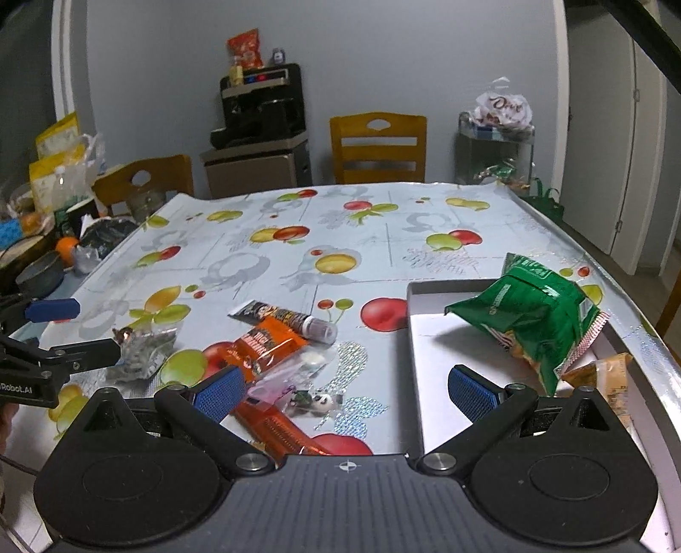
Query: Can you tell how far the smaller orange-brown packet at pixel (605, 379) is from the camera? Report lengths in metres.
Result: ~0.153 metres
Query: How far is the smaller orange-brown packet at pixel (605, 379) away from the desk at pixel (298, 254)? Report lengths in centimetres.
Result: ~40.0 centimetres
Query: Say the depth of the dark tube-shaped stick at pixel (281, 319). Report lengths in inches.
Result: ~12.0 inches
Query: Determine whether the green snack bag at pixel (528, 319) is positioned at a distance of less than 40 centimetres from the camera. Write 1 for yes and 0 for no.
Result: 1
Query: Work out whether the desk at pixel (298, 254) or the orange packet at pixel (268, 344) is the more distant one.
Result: The desk
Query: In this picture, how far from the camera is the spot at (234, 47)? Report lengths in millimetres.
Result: ~1221 millimetres
